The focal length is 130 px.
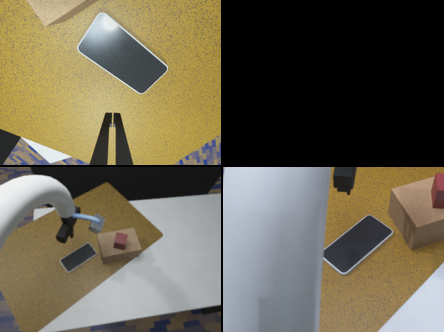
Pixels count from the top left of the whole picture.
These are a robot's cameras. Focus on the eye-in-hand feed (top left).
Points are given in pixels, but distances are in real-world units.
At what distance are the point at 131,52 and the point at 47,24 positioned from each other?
4.89 inches

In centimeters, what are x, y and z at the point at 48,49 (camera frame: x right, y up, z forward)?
(-9.9, 5.3, 21.4)

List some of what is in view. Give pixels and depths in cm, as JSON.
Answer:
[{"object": "phone", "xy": [121, 54], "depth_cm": 21.2}]

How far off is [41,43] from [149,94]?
0.210m

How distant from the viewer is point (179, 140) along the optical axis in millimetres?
326

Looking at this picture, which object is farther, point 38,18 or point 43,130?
point 43,130

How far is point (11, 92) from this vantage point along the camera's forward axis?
9.81 inches

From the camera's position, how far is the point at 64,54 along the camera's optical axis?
8.60 inches

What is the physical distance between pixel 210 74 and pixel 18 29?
32.8cm

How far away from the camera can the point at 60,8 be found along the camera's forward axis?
126 millimetres

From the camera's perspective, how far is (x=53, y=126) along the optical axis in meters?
0.293

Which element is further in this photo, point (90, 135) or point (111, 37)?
point (90, 135)

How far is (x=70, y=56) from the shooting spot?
22.0cm

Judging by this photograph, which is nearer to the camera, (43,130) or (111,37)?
(111,37)

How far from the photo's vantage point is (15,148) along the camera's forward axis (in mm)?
1612

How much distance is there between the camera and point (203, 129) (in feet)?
1.019

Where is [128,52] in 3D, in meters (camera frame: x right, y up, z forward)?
(0.029, 0.048, 0.211)

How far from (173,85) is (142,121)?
0.333 feet
